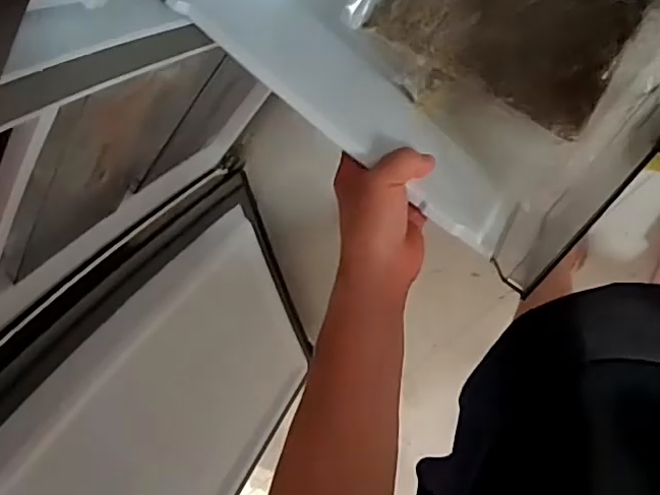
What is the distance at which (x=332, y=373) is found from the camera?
405 mm

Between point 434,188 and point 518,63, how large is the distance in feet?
0.471

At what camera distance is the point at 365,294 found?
1.354 feet

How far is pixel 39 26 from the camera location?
368mm

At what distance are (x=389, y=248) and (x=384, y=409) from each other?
0.352 ft

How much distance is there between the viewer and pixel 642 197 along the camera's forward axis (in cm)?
90.1

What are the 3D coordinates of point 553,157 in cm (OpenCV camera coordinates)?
(19.3, -7.9, 52.0)

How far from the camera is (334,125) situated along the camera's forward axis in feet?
1.492

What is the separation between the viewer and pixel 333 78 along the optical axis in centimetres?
49.1

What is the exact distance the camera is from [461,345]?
1.150 metres

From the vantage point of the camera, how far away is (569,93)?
0.496 meters

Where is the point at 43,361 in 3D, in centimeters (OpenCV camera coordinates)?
(-33.2, 12.6, 65.5)

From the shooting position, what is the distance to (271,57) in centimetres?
48.5

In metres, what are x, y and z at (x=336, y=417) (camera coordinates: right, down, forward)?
(0.001, 0.108, 0.393)
